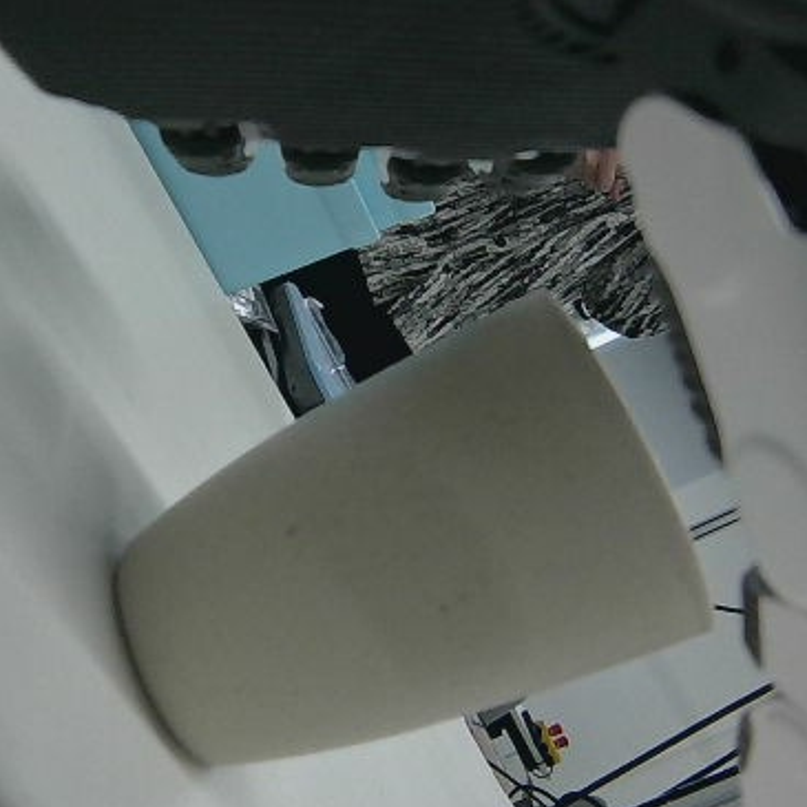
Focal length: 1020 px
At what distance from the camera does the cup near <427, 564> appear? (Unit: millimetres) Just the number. 181
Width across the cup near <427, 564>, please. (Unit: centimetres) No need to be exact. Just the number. 7
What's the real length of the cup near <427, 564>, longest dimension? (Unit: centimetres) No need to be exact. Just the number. 11
